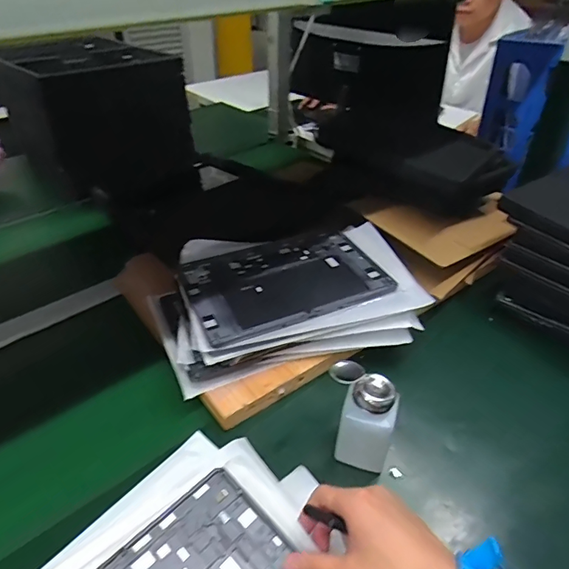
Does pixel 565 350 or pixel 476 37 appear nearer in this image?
pixel 565 350

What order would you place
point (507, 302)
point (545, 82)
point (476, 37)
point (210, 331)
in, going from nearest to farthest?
point (210, 331) < point (507, 302) < point (545, 82) < point (476, 37)

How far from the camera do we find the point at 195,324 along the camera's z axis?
0.551m

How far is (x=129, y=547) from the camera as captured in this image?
0.381 metres

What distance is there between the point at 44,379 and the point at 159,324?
27.5cm

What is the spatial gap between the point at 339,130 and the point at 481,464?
1043mm

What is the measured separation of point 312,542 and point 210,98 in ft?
4.929

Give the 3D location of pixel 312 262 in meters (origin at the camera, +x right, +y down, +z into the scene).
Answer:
(0.039, -0.031, 0.643)

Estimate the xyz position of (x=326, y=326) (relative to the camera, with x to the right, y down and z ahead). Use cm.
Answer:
(5.0, 5.1, 55.4)

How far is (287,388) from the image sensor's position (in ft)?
1.805

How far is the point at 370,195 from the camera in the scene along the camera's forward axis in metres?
0.762

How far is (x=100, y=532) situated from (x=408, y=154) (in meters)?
1.102

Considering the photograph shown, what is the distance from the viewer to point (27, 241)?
0.919 metres

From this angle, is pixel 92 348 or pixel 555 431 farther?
pixel 92 348

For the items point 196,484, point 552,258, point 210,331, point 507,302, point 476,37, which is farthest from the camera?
point 476,37

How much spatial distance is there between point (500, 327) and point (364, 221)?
0.253 meters

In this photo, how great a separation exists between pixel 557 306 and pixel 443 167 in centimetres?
32.4

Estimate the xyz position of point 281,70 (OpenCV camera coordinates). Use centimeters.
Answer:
(-0.9, -55.0, 118.1)

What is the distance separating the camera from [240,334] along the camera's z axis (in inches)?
20.98

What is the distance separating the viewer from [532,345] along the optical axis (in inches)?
26.01

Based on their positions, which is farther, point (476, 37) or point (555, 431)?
point (476, 37)

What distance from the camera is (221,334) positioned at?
53.0 centimetres

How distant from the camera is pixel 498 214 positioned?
25.38 inches
